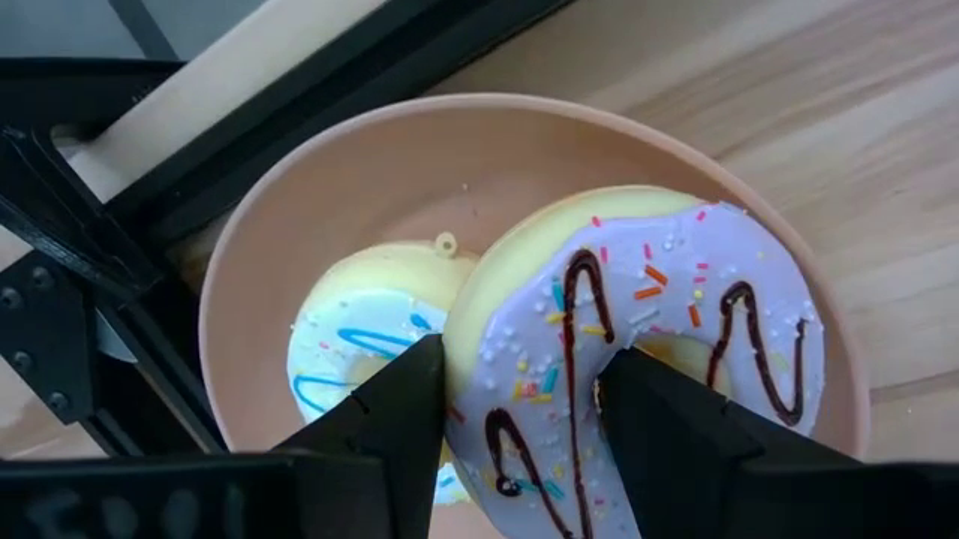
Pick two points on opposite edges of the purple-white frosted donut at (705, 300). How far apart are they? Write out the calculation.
True size ≈ 7.6 cm
Edges: (455, 455), (790, 253)
Apparent size = √((790 − 455)² + (455 − 253)²) = 391 px
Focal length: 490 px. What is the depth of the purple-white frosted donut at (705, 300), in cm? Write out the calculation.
Depth = focal length × true size ÷ apparent size = 490 × 7.6 ÷ 391 = 9.5 cm
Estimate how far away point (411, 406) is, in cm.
7.2
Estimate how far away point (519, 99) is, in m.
0.108
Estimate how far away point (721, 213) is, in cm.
9.0
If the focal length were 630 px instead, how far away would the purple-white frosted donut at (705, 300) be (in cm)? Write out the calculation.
Depth = focal length × true size ÷ apparent size = 630 × 7.6 ÷ 391 = 12.2 cm
